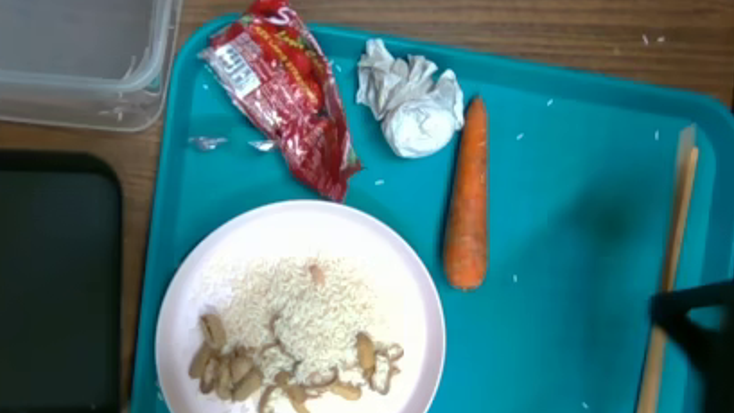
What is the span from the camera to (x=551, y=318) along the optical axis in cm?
42.6

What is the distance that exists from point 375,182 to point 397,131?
0.041 m

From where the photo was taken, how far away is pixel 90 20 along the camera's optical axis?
14.12 inches

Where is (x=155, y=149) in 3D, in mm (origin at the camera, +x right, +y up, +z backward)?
(-137, 36, -368)

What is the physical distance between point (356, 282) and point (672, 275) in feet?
0.771

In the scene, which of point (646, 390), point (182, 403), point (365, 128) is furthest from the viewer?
point (646, 390)

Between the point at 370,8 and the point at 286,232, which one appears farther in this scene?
the point at 370,8

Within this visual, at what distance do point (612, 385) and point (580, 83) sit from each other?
220mm

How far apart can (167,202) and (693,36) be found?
1.314ft

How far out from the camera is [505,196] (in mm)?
420

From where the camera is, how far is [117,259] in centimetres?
35.8

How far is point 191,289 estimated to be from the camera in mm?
361

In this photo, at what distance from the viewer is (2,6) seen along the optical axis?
1.140ft

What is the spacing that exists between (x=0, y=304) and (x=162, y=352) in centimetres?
10.5

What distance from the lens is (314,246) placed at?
0.380 meters

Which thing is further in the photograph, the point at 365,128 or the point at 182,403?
the point at 365,128

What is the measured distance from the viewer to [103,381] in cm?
35.3

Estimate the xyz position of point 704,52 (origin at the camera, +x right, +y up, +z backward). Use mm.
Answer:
(251, 114, -461)

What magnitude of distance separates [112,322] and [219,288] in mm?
71

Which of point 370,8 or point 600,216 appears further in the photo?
point 600,216

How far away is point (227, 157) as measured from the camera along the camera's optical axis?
0.377m

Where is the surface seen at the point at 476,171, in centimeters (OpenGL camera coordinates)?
(7.2, 2.3, -39.6)

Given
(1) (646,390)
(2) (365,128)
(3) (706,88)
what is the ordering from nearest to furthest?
(2) (365,128)
(1) (646,390)
(3) (706,88)
